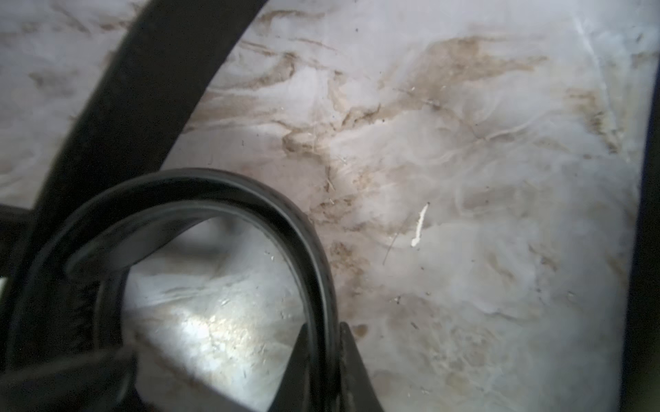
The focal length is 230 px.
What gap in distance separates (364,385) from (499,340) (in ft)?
0.26

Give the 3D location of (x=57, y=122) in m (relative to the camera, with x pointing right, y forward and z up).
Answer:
(-0.119, 0.102, 0.034)

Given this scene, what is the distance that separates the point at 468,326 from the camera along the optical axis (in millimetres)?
103

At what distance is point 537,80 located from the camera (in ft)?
0.35

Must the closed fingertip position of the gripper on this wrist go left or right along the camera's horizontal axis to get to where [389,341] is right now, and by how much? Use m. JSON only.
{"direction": "right", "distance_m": 0.028}

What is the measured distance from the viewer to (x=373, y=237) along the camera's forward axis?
0.10 meters

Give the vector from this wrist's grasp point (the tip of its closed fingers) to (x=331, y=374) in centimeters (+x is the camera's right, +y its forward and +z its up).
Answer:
(0.1, -1.8, -0.2)

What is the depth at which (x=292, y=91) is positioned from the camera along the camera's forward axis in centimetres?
10.5

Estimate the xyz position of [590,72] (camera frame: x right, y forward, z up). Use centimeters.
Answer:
(12.5, 10.8, 5.8)

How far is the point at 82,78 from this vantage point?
10.3 centimetres

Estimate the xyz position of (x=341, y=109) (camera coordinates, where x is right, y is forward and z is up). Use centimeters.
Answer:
(0.8, 10.5, 4.1)

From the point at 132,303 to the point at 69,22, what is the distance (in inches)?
4.77

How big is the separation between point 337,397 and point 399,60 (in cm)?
12.9

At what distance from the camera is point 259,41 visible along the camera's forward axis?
10.5 cm

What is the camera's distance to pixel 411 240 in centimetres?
10.4

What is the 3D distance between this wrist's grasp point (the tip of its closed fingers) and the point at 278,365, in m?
0.03

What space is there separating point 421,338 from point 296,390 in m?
0.07

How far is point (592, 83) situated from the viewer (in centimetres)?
10.8

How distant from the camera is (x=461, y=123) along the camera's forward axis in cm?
10.6

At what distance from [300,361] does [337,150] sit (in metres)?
0.08

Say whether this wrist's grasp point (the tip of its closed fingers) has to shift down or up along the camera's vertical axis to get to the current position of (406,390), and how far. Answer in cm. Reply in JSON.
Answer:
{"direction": "down", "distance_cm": 2.6}

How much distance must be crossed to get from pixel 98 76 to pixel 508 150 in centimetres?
18.9
